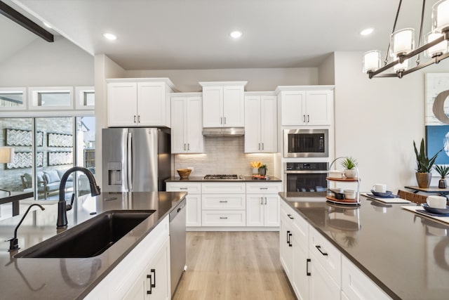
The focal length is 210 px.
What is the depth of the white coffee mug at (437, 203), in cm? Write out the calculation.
Opposite edges: (426, 201), (446, 203)
Actual span ≈ 14.3 cm
Apparent span = √((446 - 426)² + (203 - 201)²) = 20 px
Distance = focal length × actual span / apparent span = 210 × 14.3 / 20 = 150.2 cm
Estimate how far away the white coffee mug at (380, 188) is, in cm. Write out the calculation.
Opposite edges: (373, 188), (386, 188)
Actual span ≈ 13.0 cm
Apparent span = 386 - 373 = 13 px
Distance = focal length × actual span / apparent span = 210 × 13.0 / 13 = 210.0 cm
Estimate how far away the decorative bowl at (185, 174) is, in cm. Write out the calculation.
Opposite edges: (176, 170), (192, 170)
Actual span ≈ 28.1 cm
Apparent span = 192 - 176 = 16 px
Distance = focal length × actual span / apparent span = 210 × 28.1 / 16 = 368.8 cm
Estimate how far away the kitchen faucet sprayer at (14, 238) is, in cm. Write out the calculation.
Opposite edges: (39, 203), (8, 250)
Actual span ≈ 25.3 cm
Apparent span = √((39 - 8)² + (250 - 203)²) = 56 px
Distance = focal length × actual span / apparent span = 210 × 25.3 / 56 = 94.9 cm
